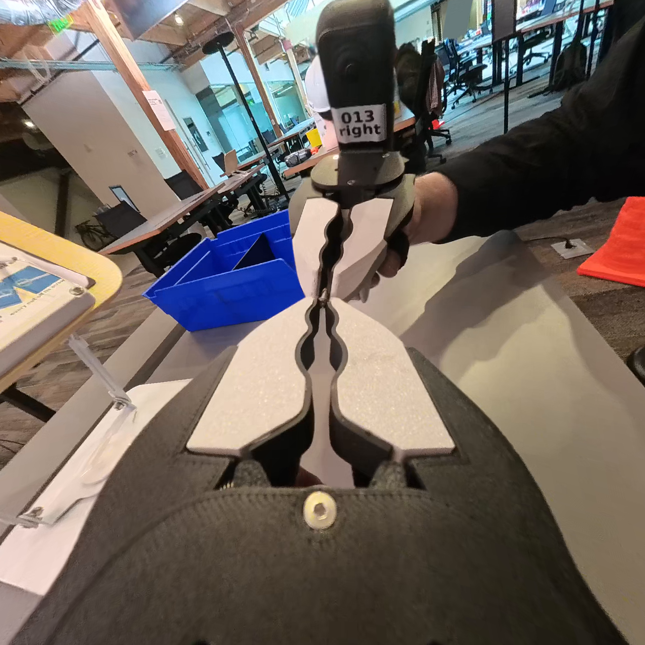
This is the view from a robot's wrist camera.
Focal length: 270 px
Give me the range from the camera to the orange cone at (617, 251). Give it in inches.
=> That's 44.6 in.
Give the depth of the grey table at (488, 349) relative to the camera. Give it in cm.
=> Estimated at 25.7 cm.
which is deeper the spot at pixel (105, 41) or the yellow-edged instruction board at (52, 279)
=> The spot at pixel (105, 41), I'd say.
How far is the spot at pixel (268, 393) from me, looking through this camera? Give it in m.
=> Looks like 0.077 m.
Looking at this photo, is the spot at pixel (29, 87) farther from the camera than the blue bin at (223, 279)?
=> Yes
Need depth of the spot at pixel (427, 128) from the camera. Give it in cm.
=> Estimated at 223.0 cm.
